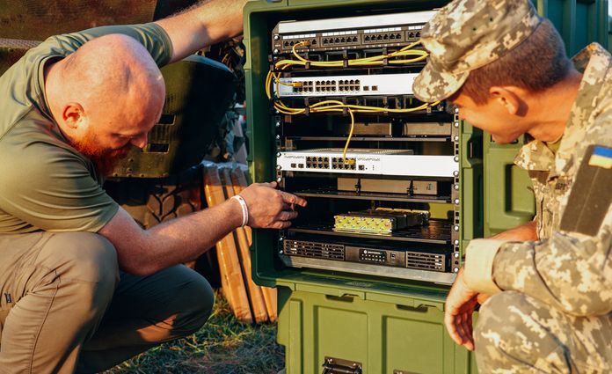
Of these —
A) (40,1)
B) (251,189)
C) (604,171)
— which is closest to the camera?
(604,171)

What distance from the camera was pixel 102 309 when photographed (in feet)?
9.50

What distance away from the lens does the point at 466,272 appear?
2324 mm

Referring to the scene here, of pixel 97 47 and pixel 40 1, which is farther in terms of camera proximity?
pixel 40 1

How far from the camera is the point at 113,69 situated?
285 centimetres

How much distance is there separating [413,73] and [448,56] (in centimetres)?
81

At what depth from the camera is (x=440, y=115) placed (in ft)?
10.5

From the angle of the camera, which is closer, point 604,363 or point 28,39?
point 604,363

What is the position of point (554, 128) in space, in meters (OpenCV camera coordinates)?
(0.71, -0.17, 2.33)

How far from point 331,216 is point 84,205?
1.14 meters

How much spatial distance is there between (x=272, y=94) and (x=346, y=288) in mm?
856

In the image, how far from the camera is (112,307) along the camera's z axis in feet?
11.2

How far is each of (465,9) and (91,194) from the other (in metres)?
1.44

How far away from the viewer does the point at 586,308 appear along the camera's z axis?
205 centimetres

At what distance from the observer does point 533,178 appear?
258cm

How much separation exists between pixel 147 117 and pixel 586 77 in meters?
1.53

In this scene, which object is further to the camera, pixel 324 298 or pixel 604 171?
pixel 324 298

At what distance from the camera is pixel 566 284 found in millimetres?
2045

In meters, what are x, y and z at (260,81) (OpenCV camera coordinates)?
(-0.19, -0.44, 3.38)

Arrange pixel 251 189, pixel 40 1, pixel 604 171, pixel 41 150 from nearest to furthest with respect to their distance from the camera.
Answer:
pixel 604 171, pixel 41 150, pixel 251 189, pixel 40 1

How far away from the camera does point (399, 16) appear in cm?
302

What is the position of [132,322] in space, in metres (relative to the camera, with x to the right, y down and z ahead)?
(-0.72, 0.56, 3.41)

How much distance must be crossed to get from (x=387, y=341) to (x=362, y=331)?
0.11 m
